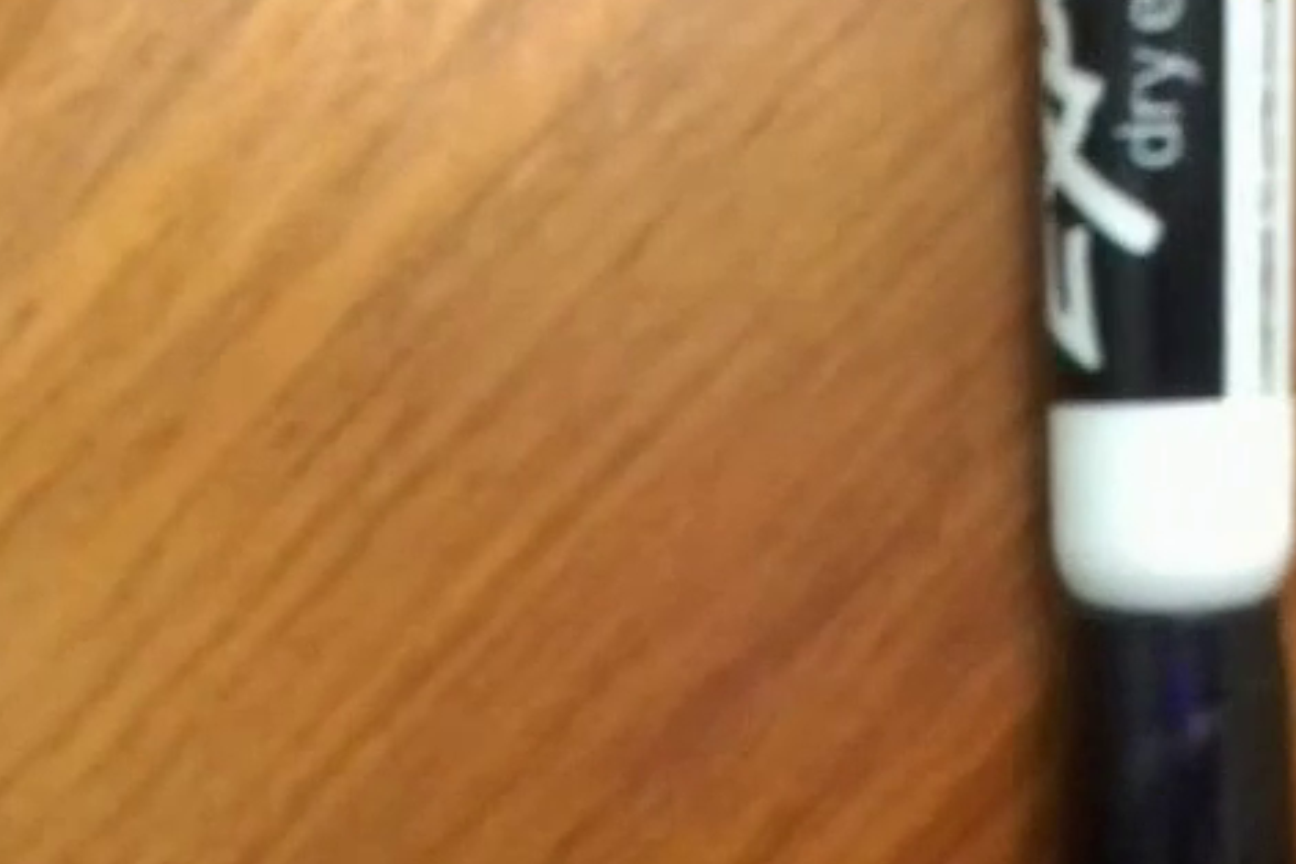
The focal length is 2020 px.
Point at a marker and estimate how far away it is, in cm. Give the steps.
Position in the image: (1168, 235)
Endpoints: (1041, 363), (1294, 363)
Size in pixels = 1294 - 1041 = 253 px
True size ≈ 1.8 cm
Depth = focal length · true size / size in pixels = 2020 · 1.8 / 253 = 14.4 cm
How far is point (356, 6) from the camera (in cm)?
14.3
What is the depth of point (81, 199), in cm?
14.3
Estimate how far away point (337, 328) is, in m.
0.147
